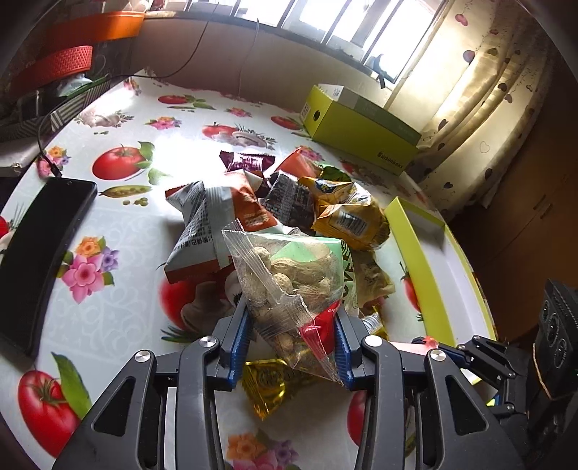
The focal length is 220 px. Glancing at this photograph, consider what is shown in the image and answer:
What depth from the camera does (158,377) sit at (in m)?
0.062

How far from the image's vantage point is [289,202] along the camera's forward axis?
0.215m

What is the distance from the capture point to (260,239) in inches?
4.37

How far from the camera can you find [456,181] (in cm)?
74.5

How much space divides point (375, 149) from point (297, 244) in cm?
45.1

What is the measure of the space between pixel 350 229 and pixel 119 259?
18.4 centimetres

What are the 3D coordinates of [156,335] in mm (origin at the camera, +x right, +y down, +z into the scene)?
(-82, 57, 113)

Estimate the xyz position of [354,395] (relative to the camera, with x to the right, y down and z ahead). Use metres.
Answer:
(0.051, 0.116, 0.135)

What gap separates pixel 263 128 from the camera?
14.40 inches

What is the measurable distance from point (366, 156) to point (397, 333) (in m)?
0.406

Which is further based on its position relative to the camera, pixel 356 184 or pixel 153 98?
pixel 153 98

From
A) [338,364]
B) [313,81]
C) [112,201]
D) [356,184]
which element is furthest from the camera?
[313,81]

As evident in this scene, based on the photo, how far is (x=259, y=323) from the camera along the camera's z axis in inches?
4.17

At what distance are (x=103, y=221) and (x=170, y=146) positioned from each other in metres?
0.140

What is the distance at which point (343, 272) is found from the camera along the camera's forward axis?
0.361ft

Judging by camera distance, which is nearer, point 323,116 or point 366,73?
point 323,116

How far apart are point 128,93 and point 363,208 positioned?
0.452m

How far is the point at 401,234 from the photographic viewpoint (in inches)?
10.92

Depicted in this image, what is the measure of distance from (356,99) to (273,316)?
422 millimetres

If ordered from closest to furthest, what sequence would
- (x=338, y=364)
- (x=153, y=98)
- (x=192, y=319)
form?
(x=338, y=364)
(x=192, y=319)
(x=153, y=98)

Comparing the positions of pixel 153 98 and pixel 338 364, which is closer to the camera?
pixel 338 364

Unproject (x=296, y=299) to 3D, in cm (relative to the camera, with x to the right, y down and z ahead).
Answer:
(0.4, 2.6, 10.1)

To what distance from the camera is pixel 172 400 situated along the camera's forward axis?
9.8cm
